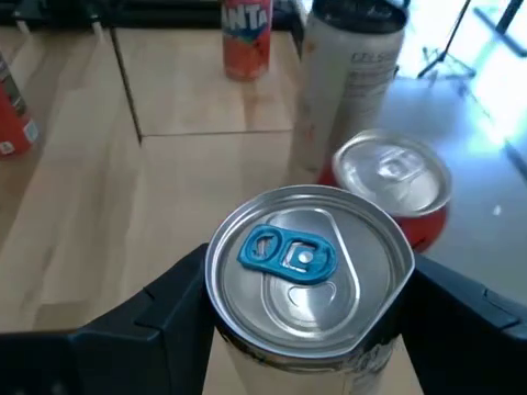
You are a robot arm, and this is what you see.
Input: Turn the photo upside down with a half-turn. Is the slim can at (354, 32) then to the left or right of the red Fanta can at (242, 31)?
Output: left
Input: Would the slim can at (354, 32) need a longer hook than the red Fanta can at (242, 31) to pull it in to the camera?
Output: no
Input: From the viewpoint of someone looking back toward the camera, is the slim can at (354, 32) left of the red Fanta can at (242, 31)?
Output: yes
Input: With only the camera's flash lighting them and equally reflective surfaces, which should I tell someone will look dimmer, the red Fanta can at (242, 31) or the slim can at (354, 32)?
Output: the red Fanta can
